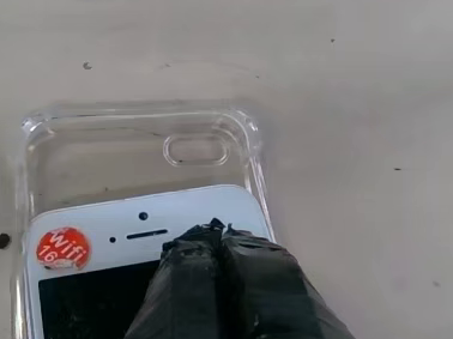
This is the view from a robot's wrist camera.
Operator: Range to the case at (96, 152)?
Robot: About 11.9cm from the camera.
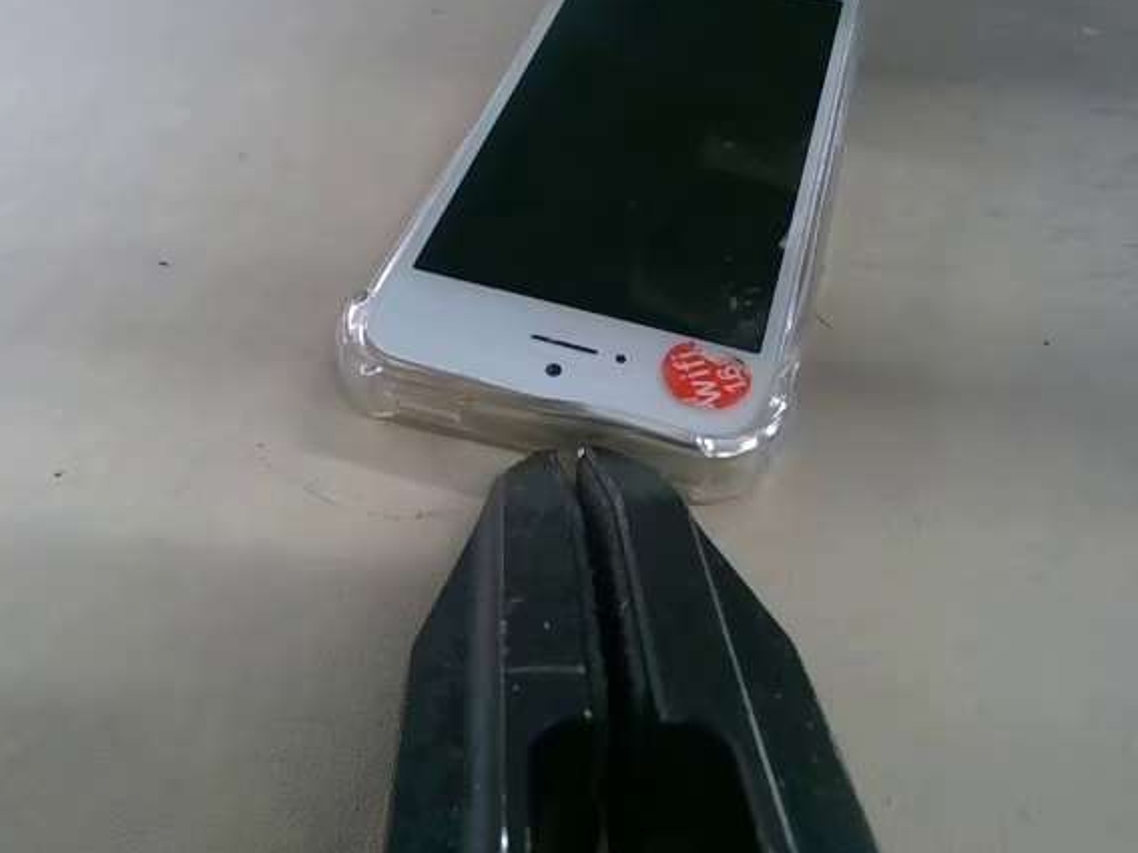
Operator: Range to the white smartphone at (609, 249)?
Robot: About 11.2cm from the camera.
